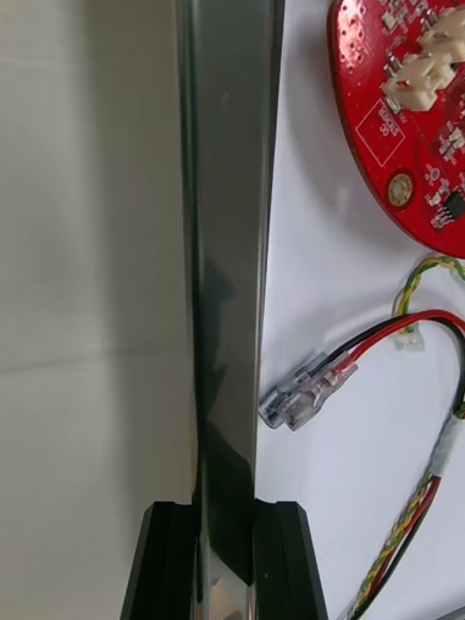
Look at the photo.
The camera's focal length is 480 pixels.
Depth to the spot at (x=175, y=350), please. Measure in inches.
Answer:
The depth is 5.9 inches.
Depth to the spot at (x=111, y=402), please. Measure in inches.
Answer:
The depth is 5.9 inches.
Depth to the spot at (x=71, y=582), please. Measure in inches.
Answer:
The depth is 7.3 inches.
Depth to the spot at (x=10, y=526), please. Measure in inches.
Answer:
The depth is 6.4 inches.
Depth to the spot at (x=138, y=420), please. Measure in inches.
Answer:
The depth is 6.2 inches.
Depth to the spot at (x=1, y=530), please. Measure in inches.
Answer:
The depth is 6.4 inches.
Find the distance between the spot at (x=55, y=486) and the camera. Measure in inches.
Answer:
The depth is 6.3 inches.
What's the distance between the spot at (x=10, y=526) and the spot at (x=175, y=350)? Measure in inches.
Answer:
About 3.3 inches, straight-line.
